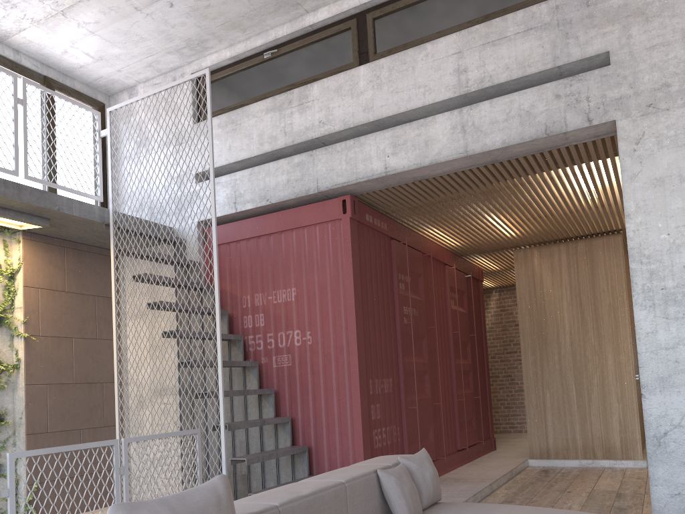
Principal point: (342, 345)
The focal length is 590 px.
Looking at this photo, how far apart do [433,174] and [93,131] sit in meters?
4.35

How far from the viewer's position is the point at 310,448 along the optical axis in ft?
19.5

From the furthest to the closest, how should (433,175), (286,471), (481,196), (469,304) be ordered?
(469,304) → (481,196) → (286,471) → (433,175)

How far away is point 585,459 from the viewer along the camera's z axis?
8191 mm

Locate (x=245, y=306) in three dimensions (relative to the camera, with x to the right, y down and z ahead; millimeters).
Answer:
(-1055, -428, 6400)

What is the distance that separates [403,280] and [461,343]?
7.12 feet

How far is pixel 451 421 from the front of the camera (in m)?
8.10

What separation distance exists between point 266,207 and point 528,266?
4.30 metres

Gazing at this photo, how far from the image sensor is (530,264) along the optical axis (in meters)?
8.65

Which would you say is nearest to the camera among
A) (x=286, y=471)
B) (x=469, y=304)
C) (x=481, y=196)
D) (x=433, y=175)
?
(x=433, y=175)

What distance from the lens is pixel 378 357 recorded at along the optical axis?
20.3ft

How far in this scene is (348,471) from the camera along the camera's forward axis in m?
3.52

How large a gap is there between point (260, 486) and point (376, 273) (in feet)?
8.42

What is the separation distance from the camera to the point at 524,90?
492cm

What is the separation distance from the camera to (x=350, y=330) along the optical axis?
575cm

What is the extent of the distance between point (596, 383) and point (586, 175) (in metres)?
3.36

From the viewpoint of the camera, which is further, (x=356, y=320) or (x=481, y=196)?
(x=481, y=196)

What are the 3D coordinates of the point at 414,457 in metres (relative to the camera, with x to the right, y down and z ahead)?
(0.48, 0.75, 3.91)

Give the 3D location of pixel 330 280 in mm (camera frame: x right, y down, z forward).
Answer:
(-118, -658, 5907)

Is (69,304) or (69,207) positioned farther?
(69,304)

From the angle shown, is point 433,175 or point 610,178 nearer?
point 433,175

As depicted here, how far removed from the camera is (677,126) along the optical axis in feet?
14.3

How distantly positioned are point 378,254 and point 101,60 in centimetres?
384
